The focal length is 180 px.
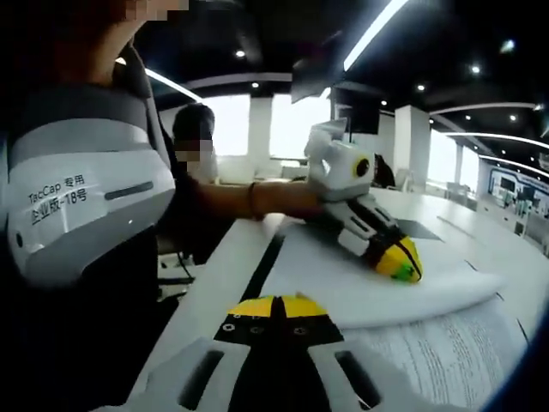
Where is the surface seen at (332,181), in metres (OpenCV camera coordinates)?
(0.061, -0.033, 0.192)

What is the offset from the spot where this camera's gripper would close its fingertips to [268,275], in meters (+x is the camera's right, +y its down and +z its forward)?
(-0.019, 0.004, 0.033)

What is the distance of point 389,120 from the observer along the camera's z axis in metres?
3.83

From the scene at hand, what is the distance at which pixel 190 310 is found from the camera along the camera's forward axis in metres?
0.12

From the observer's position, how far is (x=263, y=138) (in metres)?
4.41

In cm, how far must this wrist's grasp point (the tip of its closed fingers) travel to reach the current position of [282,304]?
2.6

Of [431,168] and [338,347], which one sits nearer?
[338,347]

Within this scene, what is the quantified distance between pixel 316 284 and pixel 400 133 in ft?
16.59

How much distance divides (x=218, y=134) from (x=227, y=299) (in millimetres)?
5052

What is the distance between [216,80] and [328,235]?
4654mm

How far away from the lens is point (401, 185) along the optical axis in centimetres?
249.0

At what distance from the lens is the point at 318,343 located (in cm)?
5.8

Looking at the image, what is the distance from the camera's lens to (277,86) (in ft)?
12.51

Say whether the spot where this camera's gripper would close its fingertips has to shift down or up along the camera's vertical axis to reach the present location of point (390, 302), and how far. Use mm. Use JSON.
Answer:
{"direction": "down", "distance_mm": 21}

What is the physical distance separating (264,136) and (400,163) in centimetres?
355.5

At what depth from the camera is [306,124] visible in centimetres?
416.0

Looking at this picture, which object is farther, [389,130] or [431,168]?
[389,130]

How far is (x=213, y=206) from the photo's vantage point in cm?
31.3

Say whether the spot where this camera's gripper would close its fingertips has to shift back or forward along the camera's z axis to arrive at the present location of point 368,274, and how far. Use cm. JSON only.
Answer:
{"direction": "forward", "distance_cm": 3.1}

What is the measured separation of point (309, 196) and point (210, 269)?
0.15m

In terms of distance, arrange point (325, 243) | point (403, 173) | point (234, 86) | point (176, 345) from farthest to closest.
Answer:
point (234, 86), point (403, 173), point (325, 243), point (176, 345)

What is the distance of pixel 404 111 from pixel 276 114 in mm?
3345

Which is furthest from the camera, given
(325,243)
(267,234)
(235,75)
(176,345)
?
(235,75)

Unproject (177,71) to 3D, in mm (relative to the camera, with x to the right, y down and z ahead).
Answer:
(-2190, -3100, 2660)

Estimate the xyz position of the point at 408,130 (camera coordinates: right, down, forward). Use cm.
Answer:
(316.3, -197.1, 319.9)

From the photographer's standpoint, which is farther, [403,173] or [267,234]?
[403,173]

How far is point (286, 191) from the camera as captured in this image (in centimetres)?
26.4
